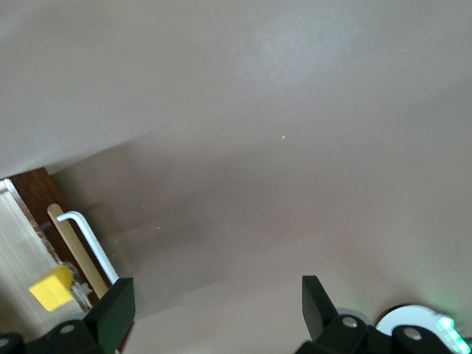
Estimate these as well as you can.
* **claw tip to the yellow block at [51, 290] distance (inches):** 16.1
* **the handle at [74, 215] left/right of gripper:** left
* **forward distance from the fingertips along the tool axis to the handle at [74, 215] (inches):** 10.6
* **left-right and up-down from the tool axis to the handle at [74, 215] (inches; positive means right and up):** (-9.3, -1.1)
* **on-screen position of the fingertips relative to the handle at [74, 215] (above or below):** below
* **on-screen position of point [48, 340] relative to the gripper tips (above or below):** below
